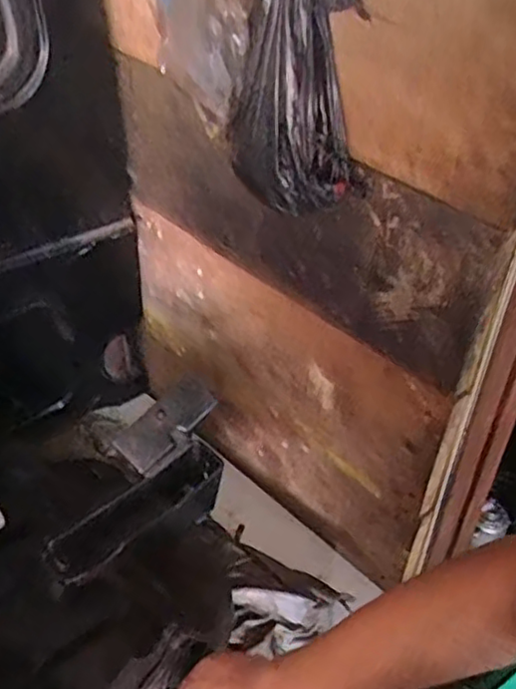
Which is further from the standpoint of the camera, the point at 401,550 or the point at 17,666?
the point at 401,550

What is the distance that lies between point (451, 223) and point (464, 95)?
0.338 ft

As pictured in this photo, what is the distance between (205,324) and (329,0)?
46.5 centimetres

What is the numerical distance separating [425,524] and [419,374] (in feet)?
0.702

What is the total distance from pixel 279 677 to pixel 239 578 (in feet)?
1.028

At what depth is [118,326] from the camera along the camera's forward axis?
103.7 centimetres

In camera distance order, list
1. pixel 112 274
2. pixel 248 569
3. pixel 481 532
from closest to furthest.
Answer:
pixel 248 569, pixel 112 274, pixel 481 532

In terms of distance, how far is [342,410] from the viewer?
0.775 meters

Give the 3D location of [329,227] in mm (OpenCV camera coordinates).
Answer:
(71, -114, 671)

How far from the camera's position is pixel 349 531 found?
86.3cm

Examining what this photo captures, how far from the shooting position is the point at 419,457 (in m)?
0.709

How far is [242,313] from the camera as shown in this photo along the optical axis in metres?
0.851

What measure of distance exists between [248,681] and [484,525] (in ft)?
3.523

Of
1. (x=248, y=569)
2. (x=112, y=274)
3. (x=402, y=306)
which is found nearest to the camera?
(x=402, y=306)

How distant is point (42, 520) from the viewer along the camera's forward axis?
0.673m

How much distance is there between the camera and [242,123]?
2.136ft

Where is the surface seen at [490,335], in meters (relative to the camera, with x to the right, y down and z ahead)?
(0.218, -0.008, 0.614)

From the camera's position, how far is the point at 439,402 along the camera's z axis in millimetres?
659

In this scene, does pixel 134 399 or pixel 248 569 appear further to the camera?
pixel 134 399

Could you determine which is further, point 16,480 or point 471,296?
point 16,480

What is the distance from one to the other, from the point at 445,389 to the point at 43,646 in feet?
1.451

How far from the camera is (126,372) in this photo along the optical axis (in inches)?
42.26

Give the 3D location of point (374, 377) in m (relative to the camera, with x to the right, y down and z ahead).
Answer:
(0.125, 0.036, 0.710)
